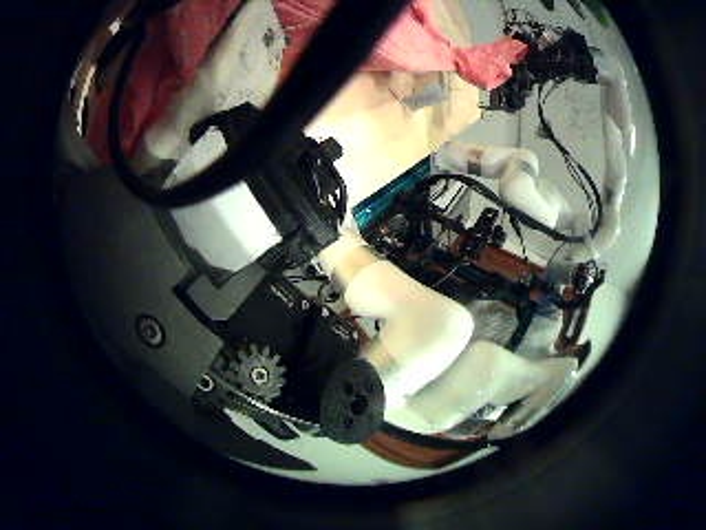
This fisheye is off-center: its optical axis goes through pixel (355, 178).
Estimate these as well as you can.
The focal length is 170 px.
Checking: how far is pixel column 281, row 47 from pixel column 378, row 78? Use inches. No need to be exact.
about 7 inches
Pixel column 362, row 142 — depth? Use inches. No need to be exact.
about 12 inches
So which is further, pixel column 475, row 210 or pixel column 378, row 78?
pixel column 475, row 210
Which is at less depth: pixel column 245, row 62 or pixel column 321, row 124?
pixel column 245, row 62
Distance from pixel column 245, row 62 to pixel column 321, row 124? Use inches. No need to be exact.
about 6 inches
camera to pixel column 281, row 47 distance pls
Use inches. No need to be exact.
about 7 inches
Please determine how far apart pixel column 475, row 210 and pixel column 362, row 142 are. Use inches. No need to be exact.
about 63 inches
